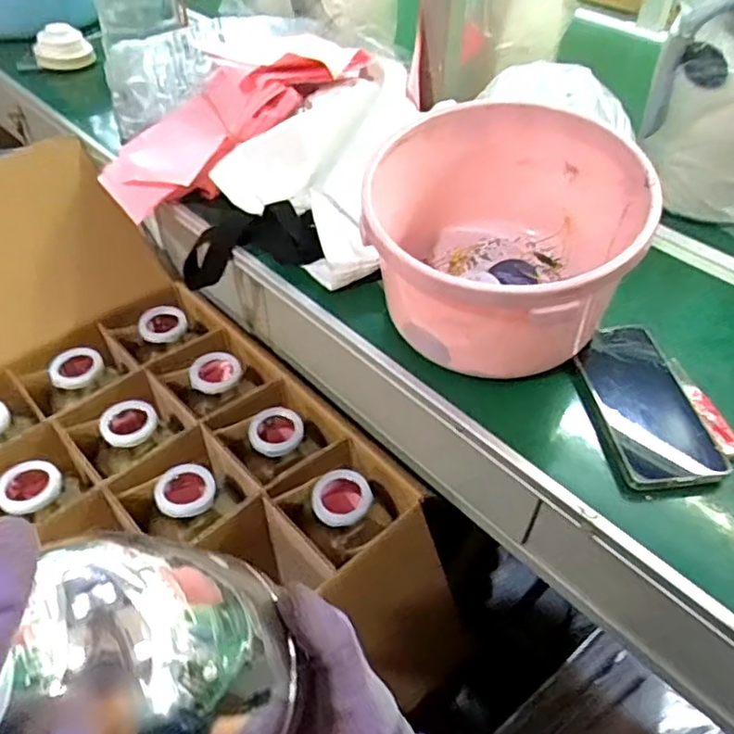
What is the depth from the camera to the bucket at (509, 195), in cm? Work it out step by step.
Opposite edges: (360, 217), (660, 217)
True size across the view ~ 25.7 cm
Size in pixels = 660 - 360 = 300 px
Focal length ~ 630 px
Depth = focal length * true size / size in pixels = 630 * 25.7 / 300 = 54.0 cm
